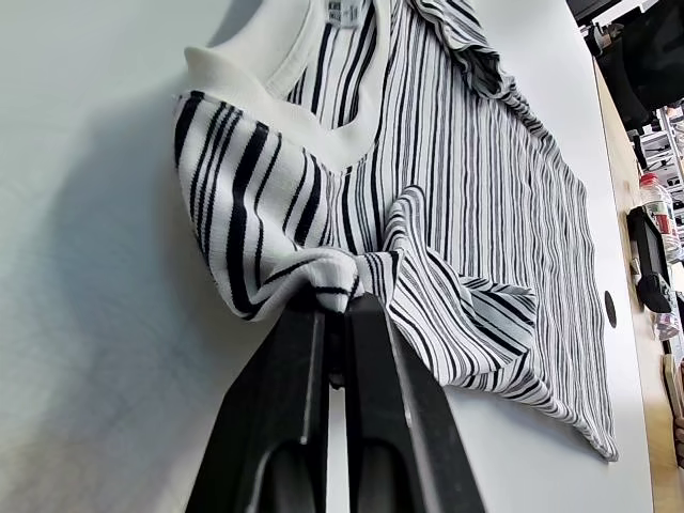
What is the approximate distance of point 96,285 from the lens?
90 millimetres

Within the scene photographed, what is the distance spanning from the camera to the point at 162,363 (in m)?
0.095

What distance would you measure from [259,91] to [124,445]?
11.8cm

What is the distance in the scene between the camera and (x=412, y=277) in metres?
0.155

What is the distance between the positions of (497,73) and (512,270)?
163 mm

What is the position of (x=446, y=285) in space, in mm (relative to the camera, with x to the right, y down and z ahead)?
(57, 5, 173)

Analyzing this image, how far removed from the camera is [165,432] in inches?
3.66

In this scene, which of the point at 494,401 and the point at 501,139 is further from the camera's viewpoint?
the point at 501,139

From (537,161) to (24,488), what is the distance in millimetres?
408

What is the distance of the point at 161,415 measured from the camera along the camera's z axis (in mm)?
93

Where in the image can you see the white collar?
(230, 59)

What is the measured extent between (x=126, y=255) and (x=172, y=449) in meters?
0.057

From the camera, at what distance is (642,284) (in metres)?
0.578

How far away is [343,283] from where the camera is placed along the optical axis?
0.078 metres

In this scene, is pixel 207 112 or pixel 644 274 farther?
pixel 644 274

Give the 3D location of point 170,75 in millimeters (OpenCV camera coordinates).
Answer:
(-59, -71, 114)

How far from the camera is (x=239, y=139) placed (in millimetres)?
88

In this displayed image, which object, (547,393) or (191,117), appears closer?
(191,117)
